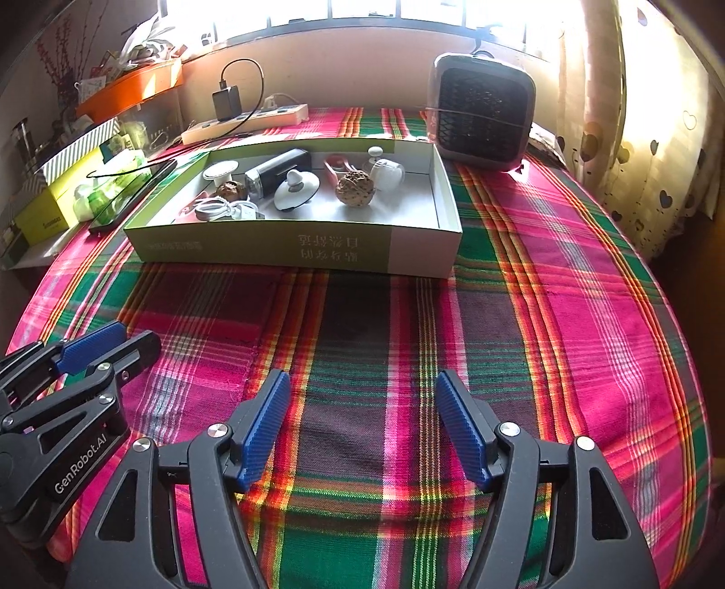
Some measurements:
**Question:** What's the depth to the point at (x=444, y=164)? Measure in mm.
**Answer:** 270 mm

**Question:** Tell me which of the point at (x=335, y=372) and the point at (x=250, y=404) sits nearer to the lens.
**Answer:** The point at (x=250, y=404)

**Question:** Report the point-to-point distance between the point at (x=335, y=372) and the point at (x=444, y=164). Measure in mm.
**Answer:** 257 mm

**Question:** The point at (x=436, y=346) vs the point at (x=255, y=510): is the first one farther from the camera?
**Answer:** Yep

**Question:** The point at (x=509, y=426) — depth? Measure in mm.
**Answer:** 71 mm

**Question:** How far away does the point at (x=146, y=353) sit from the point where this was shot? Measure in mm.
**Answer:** 118 mm

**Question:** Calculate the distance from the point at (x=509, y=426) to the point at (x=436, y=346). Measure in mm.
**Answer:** 66 mm

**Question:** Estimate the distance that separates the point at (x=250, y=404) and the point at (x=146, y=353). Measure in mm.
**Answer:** 87 mm

